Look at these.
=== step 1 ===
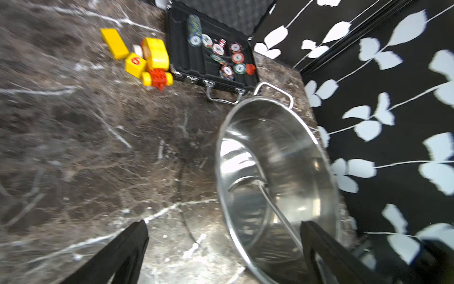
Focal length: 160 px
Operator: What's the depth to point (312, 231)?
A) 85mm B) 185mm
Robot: A
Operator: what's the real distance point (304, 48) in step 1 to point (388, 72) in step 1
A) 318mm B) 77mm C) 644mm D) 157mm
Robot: A
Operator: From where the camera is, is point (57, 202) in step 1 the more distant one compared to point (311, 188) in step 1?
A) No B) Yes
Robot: A
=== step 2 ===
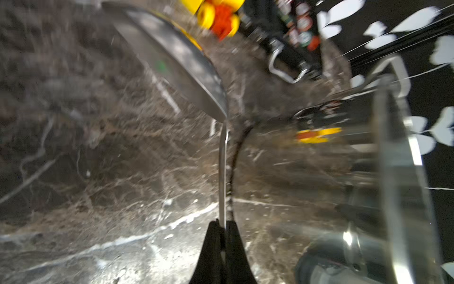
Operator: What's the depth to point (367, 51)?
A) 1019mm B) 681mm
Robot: B
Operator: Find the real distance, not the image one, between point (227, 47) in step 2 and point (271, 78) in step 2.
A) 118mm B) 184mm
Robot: A
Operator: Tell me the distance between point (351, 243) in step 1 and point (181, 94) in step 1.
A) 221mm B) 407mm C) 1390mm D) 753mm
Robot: D
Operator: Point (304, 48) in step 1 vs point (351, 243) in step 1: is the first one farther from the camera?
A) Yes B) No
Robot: A
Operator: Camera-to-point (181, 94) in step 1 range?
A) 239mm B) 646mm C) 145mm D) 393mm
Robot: D
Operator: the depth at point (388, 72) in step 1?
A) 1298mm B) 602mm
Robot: B
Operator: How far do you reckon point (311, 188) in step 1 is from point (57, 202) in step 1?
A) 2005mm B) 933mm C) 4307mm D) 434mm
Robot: D
